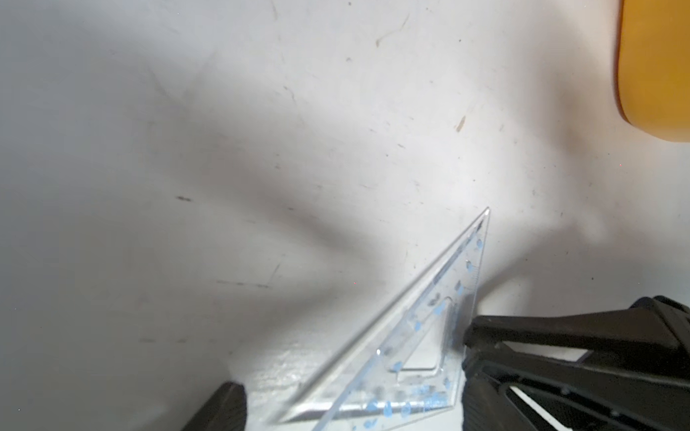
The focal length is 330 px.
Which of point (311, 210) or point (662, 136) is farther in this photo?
point (662, 136)

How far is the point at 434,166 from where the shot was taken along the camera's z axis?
0.434 feet

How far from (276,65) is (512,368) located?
0.418 ft

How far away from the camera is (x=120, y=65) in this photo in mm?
76

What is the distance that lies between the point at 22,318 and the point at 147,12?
0.068 meters

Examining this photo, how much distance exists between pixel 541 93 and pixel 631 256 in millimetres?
193

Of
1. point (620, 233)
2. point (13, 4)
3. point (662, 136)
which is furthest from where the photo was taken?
point (620, 233)

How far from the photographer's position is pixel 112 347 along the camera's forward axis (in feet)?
0.271

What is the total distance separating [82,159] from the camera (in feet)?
0.245

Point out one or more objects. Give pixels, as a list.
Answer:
- clear set square [404,366]

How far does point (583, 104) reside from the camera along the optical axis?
19.9 cm

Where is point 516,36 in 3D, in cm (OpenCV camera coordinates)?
(8.2, -8.0, 15.3)

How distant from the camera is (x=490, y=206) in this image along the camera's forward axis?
6.12 inches

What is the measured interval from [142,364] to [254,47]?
0.270 ft

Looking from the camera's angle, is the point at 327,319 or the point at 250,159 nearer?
the point at 250,159

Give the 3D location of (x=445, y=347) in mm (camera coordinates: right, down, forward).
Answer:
(45, 55, 150)

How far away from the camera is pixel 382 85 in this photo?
0.374 ft

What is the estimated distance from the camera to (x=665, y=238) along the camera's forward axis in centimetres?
32.1
